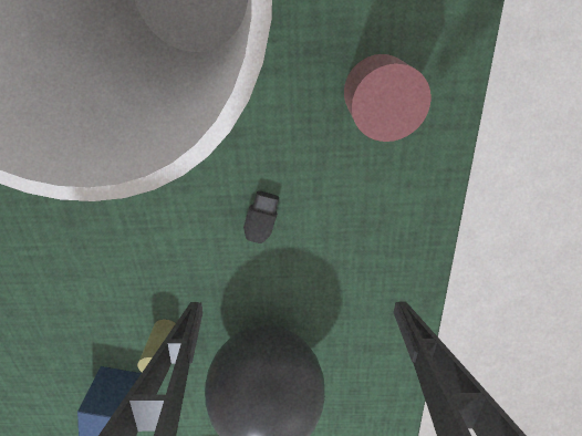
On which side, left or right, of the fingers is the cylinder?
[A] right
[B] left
[A] right

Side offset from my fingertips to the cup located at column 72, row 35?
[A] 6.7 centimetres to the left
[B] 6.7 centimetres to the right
[A] 6.7 centimetres to the left

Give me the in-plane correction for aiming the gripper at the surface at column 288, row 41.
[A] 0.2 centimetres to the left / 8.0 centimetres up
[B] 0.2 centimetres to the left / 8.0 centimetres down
[A] 0.2 centimetres to the left / 8.0 centimetres up

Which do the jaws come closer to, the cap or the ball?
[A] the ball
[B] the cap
[A] the ball

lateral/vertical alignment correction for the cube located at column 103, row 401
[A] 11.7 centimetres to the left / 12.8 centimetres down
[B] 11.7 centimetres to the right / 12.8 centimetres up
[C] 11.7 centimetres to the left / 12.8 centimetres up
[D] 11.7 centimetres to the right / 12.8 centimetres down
[A] 11.7 centimetres to the left / 12.8 centimetres down

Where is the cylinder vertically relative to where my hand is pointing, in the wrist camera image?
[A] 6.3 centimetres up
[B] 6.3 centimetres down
[A] 6.3 centimetres up

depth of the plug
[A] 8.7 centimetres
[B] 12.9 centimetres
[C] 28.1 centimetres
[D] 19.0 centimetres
[D] 19.0 centimetres

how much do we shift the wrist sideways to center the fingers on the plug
1.5 centimetres to the left

